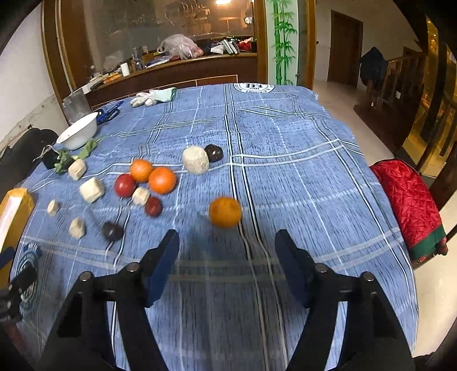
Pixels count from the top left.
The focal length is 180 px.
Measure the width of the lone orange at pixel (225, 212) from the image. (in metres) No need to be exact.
That'd be about 0.03 metres.
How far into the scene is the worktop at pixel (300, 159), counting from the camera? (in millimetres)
Estimated at 231 millimetres.
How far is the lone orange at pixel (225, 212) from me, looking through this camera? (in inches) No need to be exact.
I'd estimate 6 inches.
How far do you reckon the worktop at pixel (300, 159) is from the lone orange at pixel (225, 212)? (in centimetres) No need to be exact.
It's about 14 centimetres.
